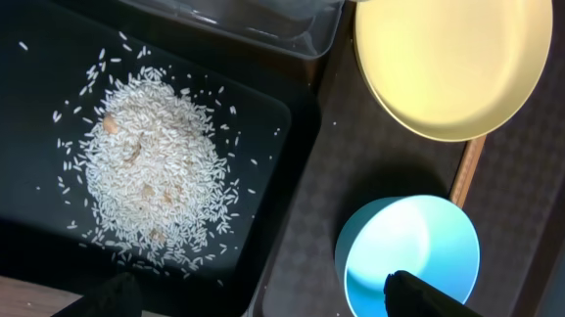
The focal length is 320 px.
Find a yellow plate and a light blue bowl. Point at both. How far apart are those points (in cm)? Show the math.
Yellow plate: pixel (452, 53), depth ≈ 28.0 cm
Light blue bowl: pixel (409, 234), depth ≈ 29.7 cm
Difference in the image plane ≈ 16.7 cm
Depth difference = 29.7 - 28.0 = 1.7 cm
Straight-line distance = √(difference in the image plane² + depth difference²) = √(16.7² + 1.7²) = 16.8 cm
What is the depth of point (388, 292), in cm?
9.6
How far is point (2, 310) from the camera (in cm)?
24.3
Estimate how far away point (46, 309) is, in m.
0.249
